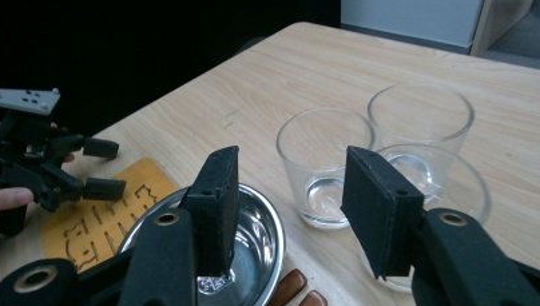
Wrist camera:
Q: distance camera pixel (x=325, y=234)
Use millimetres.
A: 255 millimetres.
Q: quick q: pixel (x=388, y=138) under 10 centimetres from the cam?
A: No.
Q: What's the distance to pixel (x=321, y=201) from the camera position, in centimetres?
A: 22.9 centimetres.
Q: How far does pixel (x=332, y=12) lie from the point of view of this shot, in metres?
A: 1.462 metres.
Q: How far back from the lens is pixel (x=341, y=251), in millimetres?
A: 241 millimetres.
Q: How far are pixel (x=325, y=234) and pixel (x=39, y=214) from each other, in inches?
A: 13.1 inches.
